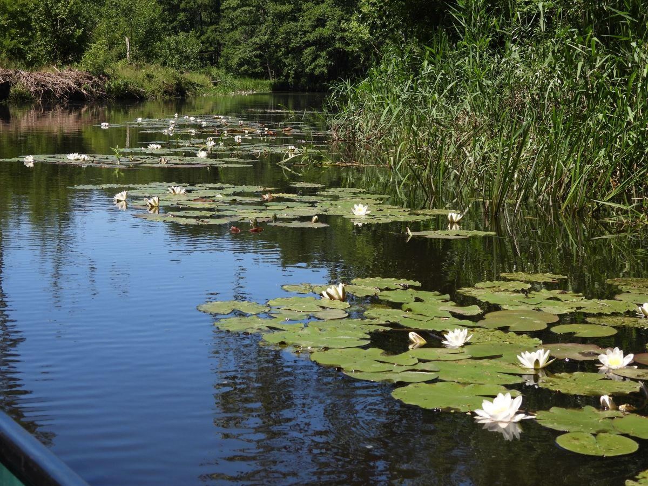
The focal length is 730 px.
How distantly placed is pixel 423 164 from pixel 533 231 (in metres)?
1.91

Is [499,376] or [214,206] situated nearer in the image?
[499,376]

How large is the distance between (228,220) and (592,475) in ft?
10.4

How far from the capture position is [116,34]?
1117 inches

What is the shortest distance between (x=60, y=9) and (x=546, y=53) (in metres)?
22.7

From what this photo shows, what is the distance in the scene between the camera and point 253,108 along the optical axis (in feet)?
66.4

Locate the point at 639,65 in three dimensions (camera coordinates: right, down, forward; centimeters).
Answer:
(190, -107, 440)

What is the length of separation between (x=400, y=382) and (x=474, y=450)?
431 mm

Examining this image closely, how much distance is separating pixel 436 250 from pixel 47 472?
11.1 ft

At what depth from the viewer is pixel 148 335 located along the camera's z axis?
2.40 metres

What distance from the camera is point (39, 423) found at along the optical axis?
1.72 meters

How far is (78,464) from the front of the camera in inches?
60.2

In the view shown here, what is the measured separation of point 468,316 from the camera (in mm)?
2633

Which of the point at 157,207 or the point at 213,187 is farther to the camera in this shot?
the point at 213,187

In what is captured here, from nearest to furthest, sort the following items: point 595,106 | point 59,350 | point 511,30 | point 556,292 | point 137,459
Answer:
point 137,459 < point 59,350 < point 556,292 < point 595,106 < point 511,30

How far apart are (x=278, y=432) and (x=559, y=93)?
370 cm

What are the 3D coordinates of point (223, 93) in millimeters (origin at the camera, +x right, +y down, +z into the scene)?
(-4755, -7088, 34656)

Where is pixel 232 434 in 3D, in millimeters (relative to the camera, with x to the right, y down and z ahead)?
(-213, 447, 1698)

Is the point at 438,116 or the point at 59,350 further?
the point at 438,116

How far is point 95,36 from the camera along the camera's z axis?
28.5 meters

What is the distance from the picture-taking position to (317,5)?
43.2 m

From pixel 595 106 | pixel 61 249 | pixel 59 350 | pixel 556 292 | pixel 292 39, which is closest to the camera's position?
pixel 59 350

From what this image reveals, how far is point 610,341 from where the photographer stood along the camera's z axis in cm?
241
